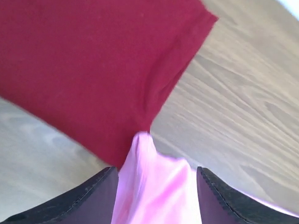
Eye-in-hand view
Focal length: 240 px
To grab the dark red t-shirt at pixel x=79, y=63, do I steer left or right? Left
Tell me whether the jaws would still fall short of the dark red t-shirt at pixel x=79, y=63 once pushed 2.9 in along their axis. Yes
